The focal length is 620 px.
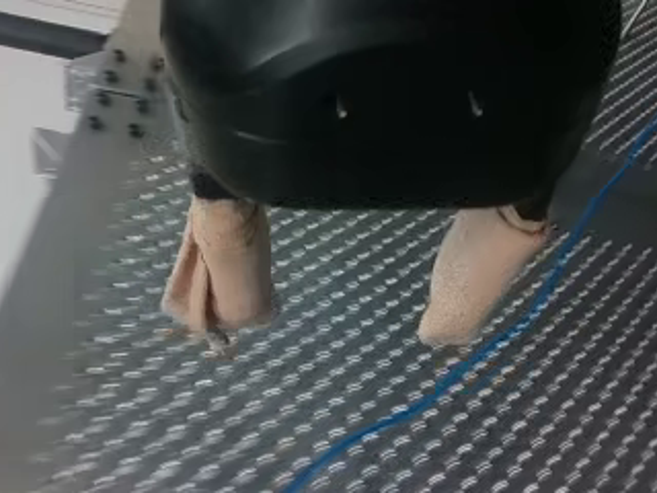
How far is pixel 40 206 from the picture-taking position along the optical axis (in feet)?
1.366

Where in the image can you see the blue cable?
(532, 309)

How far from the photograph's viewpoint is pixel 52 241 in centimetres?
40.0

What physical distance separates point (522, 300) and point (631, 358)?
0.289ft

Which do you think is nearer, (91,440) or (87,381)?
(91,440)

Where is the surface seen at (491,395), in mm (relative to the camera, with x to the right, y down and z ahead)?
(107, 97, 407)

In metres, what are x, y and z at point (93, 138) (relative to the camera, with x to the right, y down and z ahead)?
(-0.176, -0.081, 0.470)

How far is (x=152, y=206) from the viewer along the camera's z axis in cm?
44.1

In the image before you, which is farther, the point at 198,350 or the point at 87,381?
the point at 198,350

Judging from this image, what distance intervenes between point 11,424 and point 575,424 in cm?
33.9

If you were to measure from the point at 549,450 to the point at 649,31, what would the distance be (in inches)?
27.60

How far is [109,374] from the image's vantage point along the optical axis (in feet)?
1.144

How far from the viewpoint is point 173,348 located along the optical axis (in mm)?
370

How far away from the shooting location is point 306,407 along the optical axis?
1.202 ft

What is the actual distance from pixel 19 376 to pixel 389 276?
0.248m

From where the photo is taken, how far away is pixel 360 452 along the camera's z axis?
35.6cm

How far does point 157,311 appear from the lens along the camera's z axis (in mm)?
385

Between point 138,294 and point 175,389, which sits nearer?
point 175,389
